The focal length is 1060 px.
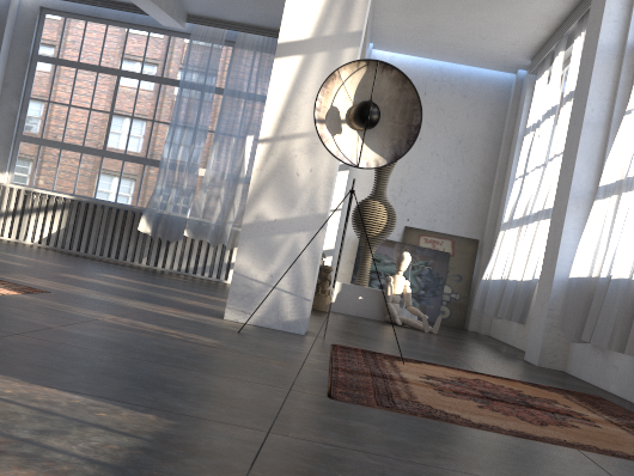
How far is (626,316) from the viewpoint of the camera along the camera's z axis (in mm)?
6895

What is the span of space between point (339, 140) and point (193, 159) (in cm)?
942

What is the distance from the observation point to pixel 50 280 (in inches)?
318

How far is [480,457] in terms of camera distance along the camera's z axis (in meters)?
3.33

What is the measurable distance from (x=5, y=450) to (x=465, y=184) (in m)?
14.7

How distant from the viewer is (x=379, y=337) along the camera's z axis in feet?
29.8

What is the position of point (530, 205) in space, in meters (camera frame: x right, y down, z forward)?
(2.55, -0.39, 12.78)

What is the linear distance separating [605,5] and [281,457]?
7.92 meters

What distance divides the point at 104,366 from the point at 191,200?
1230 centimetres

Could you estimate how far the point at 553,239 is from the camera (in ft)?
32.6

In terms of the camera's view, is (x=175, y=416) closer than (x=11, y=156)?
Yes

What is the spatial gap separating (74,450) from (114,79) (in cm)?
1491

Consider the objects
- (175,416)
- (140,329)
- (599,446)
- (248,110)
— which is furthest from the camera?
(248,110)

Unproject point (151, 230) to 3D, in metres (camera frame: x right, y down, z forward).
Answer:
(-2.47, -0.12, 15.71)

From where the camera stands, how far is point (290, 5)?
7.60 meters

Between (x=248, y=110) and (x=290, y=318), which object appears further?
(x=248, y=110)

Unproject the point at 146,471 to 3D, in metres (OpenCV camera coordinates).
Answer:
(-0.35, 0.49, 2.19)

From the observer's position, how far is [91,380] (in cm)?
330

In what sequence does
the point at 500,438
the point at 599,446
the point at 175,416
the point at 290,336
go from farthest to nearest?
the point at 290,336, the point at 599,446, the point at 500,438, the point at 175,416

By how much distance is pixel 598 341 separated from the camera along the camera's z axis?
7.41 metres

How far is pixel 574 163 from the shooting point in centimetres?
961

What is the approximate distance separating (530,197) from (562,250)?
3511 millimetres

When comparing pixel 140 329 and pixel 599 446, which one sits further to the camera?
pixel 140 329
